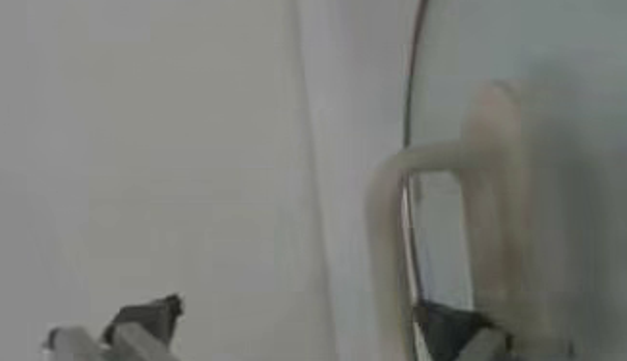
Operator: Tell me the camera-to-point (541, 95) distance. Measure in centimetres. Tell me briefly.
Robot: Depth: 23.1 cm.
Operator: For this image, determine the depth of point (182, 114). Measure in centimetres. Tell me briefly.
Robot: It's about 56.6 cm away.
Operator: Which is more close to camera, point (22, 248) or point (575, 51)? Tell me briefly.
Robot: Going with point (575, 51).
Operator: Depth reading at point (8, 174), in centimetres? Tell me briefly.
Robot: Estimated at 54.0 cm.
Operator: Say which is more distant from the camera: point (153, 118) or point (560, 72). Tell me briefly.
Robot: Point (153, 118) is further.
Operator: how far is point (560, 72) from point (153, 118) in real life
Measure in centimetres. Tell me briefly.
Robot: About 41.8 cm.
